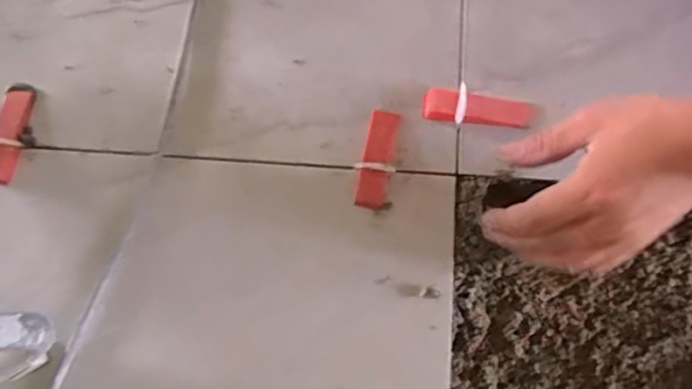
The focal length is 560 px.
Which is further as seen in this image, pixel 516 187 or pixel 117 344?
pixel 516 187

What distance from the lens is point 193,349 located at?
0.389 metres

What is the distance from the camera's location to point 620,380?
457 millimetres

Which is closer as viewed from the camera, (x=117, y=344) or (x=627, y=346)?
(x=117, y=344)

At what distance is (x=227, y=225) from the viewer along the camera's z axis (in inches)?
16.19

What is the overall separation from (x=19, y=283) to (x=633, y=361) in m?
0.470

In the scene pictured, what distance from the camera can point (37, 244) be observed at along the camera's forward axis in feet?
1.341

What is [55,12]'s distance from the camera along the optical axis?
1.453 ft

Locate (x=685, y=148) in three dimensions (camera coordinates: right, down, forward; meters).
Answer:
(0.191, -0.026, 0.316)

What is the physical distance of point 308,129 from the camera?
1.404 ft

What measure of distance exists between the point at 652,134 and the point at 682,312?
18.1 cm

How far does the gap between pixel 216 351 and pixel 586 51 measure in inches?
14.10

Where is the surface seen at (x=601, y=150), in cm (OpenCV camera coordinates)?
(15.2, -2.6, 33.3)

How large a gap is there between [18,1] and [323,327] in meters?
0.349

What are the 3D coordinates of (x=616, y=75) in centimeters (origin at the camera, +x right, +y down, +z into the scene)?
(20.9, -9.2, 43.2)

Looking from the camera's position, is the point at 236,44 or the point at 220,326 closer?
the point at 220,326

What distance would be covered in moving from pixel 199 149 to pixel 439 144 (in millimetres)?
181

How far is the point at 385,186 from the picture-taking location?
412 mm

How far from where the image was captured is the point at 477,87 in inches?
16.93

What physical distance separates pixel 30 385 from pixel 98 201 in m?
0.133

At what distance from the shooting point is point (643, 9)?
449mm
